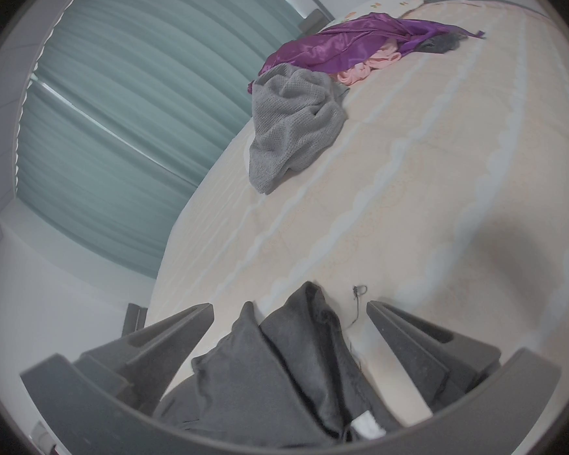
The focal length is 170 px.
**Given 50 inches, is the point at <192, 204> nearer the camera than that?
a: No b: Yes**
b

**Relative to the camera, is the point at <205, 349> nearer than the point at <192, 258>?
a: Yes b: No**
a

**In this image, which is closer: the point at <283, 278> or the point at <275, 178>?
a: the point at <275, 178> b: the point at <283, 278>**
b

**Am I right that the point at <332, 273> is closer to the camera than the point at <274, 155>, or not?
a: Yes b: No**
a

